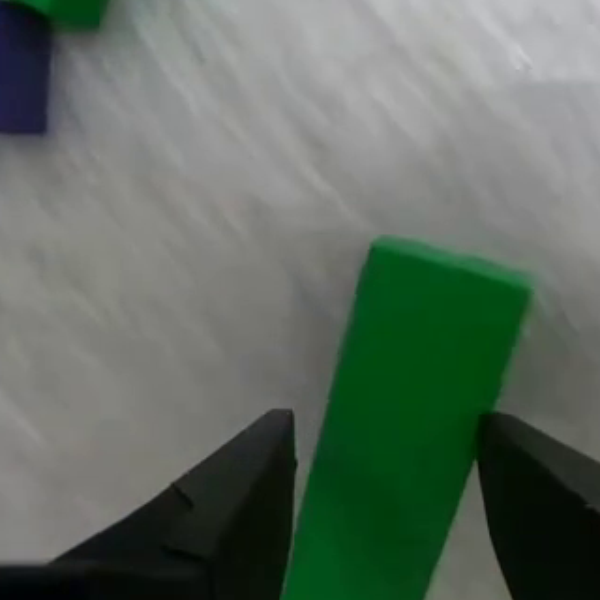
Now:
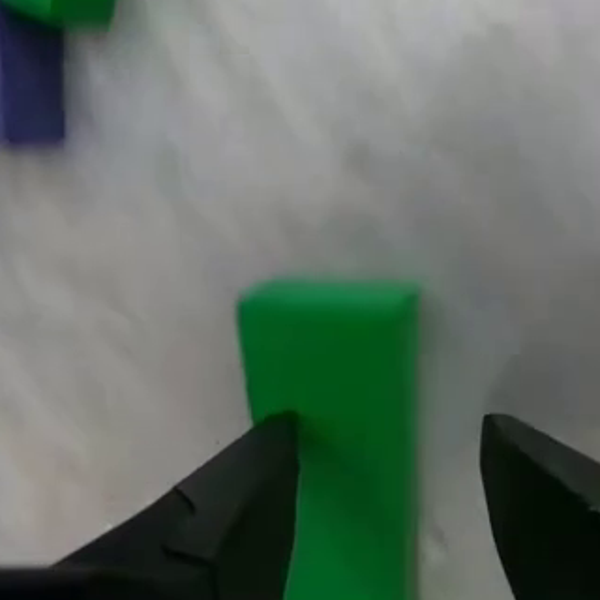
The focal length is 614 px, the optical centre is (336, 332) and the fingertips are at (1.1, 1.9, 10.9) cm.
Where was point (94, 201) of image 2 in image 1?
[75, 192]
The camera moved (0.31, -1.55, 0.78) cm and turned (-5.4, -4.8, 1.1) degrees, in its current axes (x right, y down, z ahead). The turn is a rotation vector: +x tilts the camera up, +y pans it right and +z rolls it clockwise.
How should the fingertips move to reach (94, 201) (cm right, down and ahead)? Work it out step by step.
Match in image 1: (75, 192)
Lens distortion: small
Without the rotation = (75, 192) rotated by (5.4, 4.8, -1.1) degrees = (125, 140)
Parallax in y = 140 − 201 = -61 px
Pixels from centre = 140 − 332 = -192 px
Depth = (focal length × move down − pixels from centre × move ahead) / parallax = (614 × (-1.55) − (-192) × 0.78) / (-61) = (-951.7 − (-149.76)) / (-61) = -801.94 / (-61) = 13.1 cm
Right of the camera = (x − centre x) × depth / focal length = (94 − 336) × 13.1 / 614 = -5.2 cm
Down from the camera = (y − centre y) × depth / focal length = (201 − 332) × 13.1 / 614 = -2.8 cm
From the fingertips = (right, down, depth) − fingertips = (-5.2, -2.8, 13.1) − (1.1, 1.9, 10.9) = (-6.3, -4.7, 2.2) cm
Between the fingers? no
